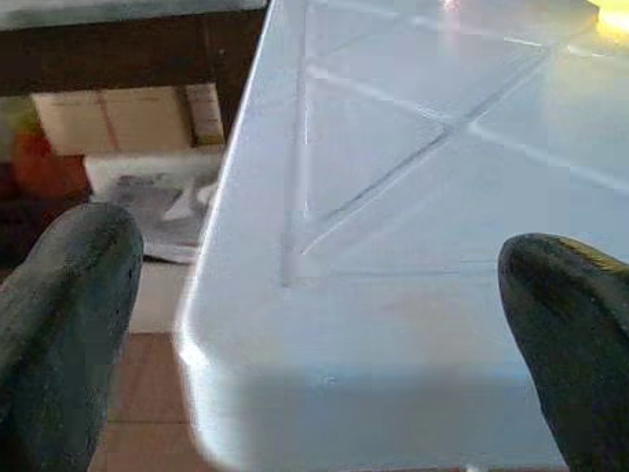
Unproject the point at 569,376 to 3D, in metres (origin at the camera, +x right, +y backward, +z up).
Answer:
(0.037, -0.084, -0.020)

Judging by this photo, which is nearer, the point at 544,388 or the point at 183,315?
the point at 544,388

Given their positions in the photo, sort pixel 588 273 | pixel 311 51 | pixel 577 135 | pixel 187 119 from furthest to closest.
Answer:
1. pixel 187 119
2. pixel 311 51
3. pixel 577 135
4. pixel 588 273

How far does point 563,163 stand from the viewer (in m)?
0.205

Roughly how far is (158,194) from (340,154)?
834mm

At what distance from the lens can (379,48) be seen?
1.038ft

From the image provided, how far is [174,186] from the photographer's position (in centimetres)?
101.2

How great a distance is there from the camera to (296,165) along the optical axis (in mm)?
215

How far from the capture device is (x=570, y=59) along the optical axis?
0.286 meters

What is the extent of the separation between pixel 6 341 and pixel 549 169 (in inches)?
7.30

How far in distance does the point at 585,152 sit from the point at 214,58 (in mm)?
402

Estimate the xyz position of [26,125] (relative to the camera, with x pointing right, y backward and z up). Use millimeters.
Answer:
(-586, -1100, 224)

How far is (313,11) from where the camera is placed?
39.3 centimetres

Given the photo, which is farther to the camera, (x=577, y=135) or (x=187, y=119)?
(x=187, y=119)

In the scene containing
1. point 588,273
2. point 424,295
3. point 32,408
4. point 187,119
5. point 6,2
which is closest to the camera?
point 32,408

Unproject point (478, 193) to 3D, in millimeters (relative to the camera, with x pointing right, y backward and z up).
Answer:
(55, -192, 15)

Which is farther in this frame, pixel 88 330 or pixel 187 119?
pixel 187 119

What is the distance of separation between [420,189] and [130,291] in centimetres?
12.3

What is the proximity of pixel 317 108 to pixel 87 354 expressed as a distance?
0.648 feet

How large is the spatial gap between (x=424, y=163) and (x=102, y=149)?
39.02 inches

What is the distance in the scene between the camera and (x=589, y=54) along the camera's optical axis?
0.948 feet

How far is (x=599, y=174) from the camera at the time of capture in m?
0.198

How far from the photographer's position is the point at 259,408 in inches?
5.64
